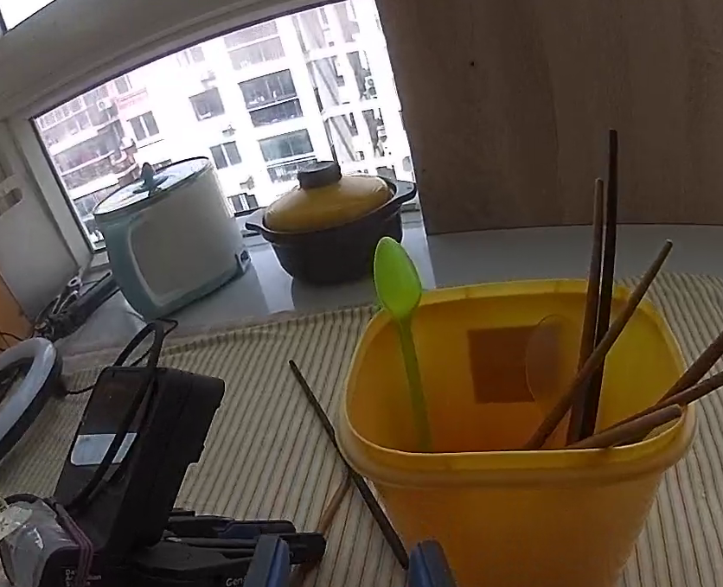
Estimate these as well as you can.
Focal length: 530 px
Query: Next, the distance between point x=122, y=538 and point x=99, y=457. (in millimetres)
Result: About 44 millimetres.
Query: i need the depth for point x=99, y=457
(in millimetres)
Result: About 208 millimetres.
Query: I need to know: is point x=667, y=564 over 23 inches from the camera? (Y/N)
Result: N.
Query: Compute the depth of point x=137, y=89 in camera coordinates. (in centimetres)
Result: About 72.5 centimetres.
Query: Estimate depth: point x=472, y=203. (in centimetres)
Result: About 63.3 centimetres.
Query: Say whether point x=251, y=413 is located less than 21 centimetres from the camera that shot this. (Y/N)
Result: N.
